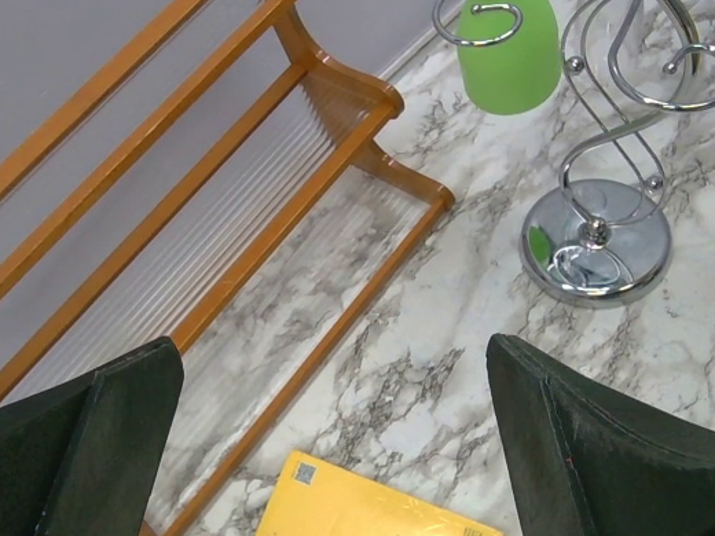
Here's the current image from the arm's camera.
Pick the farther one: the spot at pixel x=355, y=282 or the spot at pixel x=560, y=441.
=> the spot at pixel x=355, y=282
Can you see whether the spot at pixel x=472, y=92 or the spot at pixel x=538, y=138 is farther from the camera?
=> the spot at pixel x=538, y=138
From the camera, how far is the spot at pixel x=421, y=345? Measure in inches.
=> 22.2 inches
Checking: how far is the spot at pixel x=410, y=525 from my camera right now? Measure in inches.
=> 18.6 inches
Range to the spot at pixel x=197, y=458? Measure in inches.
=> 22.6 inches
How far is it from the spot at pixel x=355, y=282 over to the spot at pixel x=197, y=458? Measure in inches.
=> 10.2 inches
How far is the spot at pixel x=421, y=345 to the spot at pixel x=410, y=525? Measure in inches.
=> 6.9 inches
